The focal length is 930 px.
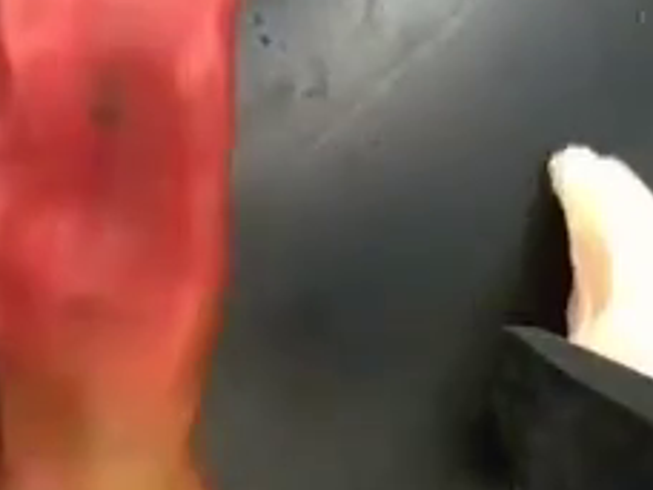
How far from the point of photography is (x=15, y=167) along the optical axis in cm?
9.0

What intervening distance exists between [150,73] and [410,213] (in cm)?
5.9

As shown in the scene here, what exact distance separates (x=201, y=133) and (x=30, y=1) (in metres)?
0.021

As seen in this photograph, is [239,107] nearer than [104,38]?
No

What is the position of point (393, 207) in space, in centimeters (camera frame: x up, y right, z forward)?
(0.5, 0.9, 13.9)

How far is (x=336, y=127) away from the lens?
5.28 inches

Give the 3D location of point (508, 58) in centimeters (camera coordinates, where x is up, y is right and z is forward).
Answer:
(2.7, 2.5, 14.0)

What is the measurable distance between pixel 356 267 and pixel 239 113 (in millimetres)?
29

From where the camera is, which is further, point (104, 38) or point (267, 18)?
point (267, 18)

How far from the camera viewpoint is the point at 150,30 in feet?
0.292

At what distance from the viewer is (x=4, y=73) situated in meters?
0.088

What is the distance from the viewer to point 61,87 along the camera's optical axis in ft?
0.290

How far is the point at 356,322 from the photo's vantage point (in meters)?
0.140

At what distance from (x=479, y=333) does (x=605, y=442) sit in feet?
0.179

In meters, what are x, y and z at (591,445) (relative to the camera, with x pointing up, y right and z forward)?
(-0.019, 0.024, 0.094)

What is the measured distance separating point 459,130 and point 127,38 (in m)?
0.063

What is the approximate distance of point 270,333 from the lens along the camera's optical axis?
13.7cm

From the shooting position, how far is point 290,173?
5.26 inches

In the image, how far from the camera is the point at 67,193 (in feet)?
0.299
